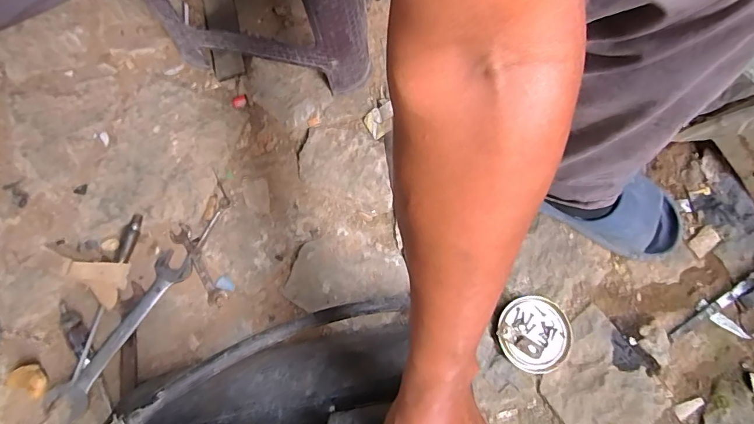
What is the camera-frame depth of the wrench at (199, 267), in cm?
68.0
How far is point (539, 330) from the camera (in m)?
0.625
